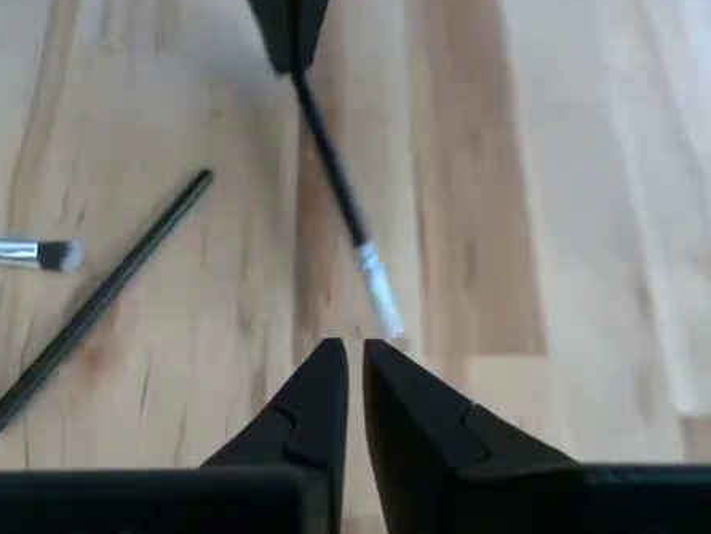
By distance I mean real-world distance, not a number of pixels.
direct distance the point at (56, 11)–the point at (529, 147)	193 mm
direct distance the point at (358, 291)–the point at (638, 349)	101 mm
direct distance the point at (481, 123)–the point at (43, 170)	164 mm
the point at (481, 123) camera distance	210 mm
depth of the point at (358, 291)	178 mm
